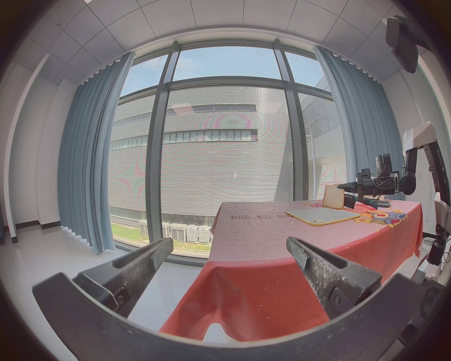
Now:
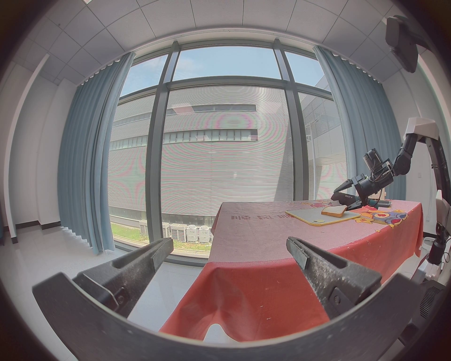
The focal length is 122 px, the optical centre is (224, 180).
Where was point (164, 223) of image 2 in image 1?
[164, 223]
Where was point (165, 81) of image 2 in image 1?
[166, 81]
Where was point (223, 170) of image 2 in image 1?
[223, 170]
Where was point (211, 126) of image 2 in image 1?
[210, 126]
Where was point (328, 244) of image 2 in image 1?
[327, 243]
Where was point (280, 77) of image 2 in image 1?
[280, 78]
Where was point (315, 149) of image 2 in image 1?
[314, 149]
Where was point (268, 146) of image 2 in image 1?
[267, 146]
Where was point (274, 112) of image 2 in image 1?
[274, 113]
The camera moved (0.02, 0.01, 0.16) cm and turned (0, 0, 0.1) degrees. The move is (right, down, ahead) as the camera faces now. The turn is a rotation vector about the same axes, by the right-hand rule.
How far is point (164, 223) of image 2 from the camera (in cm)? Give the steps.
Same point in image 1: (164, 223)
Lens distortion: too large to triangulate
Depth by eye ≈ 122.1 cm
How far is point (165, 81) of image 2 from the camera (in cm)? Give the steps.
Same point in image 1: (166, 81)
Lens distortion: too large to triangulate
Depth by eye ≈ 111.7 cm
